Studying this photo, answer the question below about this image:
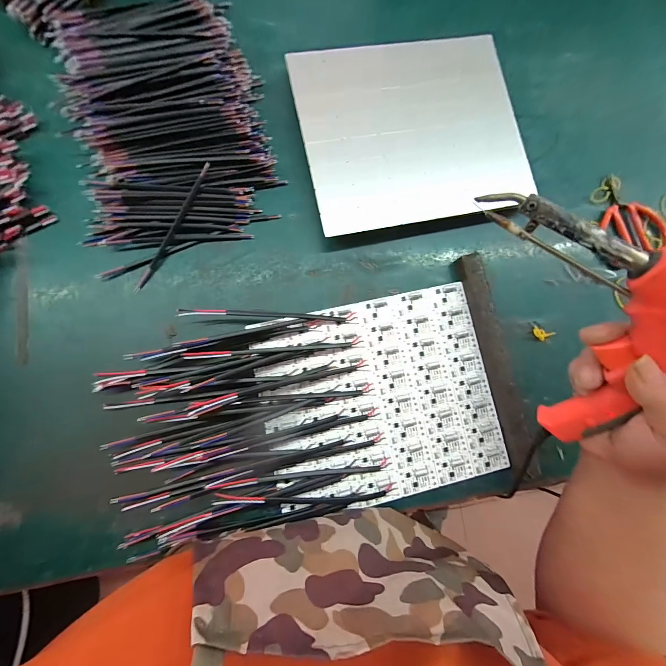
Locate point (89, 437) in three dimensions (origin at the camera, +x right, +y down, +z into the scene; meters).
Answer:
(-0.230, 0.098, 0.285)

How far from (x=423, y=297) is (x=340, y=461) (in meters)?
0.19

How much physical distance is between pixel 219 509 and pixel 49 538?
164 millimetres

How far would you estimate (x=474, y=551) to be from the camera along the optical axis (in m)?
0.48

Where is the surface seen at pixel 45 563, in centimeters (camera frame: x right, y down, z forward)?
(-25.9, 20.8, 27.3)

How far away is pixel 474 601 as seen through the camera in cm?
21.4

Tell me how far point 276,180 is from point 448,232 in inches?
7.85

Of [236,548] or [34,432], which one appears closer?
[236,548]

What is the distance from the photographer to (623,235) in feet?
1.19

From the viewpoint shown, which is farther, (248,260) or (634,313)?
(248,260)

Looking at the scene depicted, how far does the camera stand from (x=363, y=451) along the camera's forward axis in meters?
0.31

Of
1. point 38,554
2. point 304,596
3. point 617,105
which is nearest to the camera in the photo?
point 304,596

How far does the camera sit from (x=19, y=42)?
0.33 m

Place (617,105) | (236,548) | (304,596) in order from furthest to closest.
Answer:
(617,105) > (236,548) > (304,596)

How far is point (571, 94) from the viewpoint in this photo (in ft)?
1.31

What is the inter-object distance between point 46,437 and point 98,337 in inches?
4.10

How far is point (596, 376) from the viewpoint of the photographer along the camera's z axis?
0.23m

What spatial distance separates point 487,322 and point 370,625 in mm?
272

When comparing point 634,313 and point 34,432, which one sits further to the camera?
point 34,432

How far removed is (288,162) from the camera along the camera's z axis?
0.34m

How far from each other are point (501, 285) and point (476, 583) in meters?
0.29

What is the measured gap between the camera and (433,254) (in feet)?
1.12

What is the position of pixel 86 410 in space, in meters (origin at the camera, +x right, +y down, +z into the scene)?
(-0.232, 0.073, 0.285)
